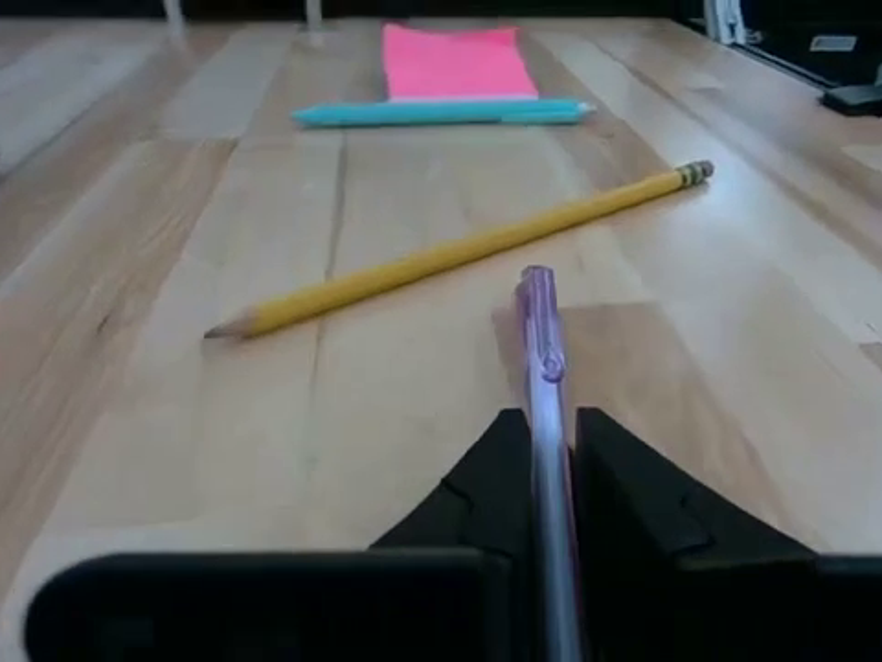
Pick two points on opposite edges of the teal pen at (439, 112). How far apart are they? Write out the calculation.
Real span ≈ 13.4 cm
Endpoints: (293, 114), (588, 111)
Span in pixels = √((588 − 293)² + (114 − 111)²) = 295 px
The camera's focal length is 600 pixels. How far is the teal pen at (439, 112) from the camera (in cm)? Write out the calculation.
Distance from the camera = focal length × real span / span in pixels = 600 × 13.4 / 295 = 27.3 cm
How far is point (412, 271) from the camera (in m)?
0.165
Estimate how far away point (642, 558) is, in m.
0.071
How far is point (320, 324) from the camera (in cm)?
15.1
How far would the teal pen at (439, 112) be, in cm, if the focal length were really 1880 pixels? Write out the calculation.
Distance from the camera = focal length × real span / span in pixels = 1880 × 13.4 / 295 = 85.4 cm
